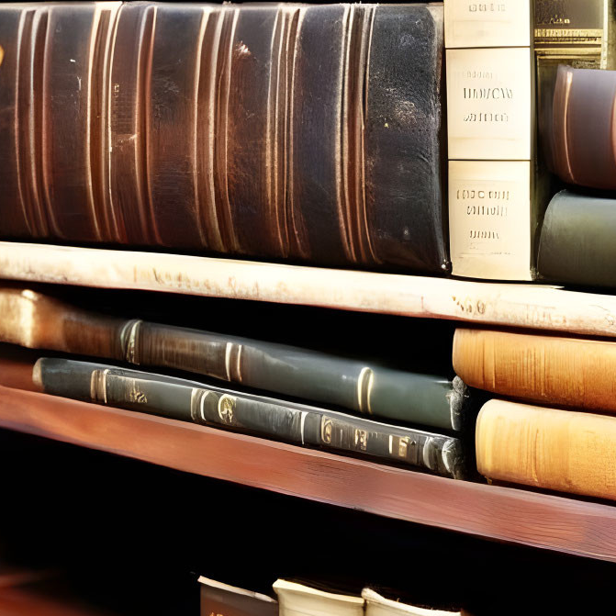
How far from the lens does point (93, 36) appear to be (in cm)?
126

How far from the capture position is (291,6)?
45.6 inches

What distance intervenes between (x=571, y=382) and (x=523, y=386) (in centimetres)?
4

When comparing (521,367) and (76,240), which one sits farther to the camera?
(76,240)

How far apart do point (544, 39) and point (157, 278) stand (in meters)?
0.35

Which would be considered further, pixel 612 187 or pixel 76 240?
pixel 76 240

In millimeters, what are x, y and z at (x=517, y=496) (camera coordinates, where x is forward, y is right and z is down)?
(1028, 131, 118)

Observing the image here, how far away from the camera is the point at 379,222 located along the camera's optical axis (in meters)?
1.11

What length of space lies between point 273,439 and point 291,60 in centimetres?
27

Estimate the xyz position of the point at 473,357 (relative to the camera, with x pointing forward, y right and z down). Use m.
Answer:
(1.06, 0.11, 0.03)

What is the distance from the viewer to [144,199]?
1.24m

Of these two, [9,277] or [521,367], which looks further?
[9,277]

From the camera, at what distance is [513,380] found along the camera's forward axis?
1037 millimetres

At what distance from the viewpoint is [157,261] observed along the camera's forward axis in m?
1.22

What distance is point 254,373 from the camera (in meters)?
1.19

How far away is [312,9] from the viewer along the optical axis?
1.14 meters

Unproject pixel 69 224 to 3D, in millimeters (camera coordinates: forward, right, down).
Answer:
(1295, -185, -64)

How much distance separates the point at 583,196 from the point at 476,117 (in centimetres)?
9

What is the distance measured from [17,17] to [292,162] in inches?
11.5

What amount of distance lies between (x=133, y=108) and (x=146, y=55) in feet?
0.13

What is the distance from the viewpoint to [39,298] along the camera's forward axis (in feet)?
4.31
